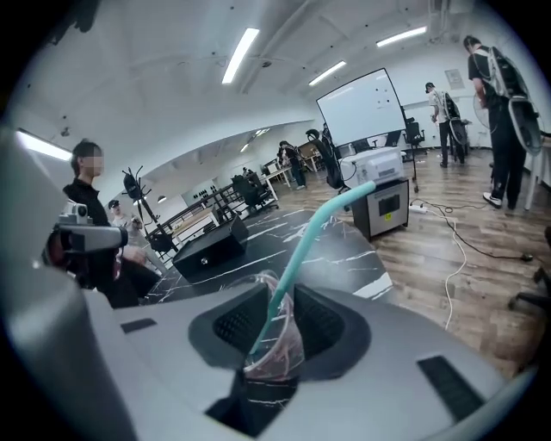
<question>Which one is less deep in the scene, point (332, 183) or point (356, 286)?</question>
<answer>Point (356, 286).</answer>
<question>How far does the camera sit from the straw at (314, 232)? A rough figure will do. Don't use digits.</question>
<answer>Ten centimetres.</answer>
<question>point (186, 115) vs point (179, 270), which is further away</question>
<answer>Point (186, 115).</answer>
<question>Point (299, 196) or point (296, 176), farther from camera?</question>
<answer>Point (296, 176).</answer>
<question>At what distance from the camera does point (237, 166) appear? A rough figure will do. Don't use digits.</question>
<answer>Four hundred eighty-three centimetres.</answer>
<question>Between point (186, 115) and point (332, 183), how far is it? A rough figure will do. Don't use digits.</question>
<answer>Three hundred sixty-one centimetres.</answer>
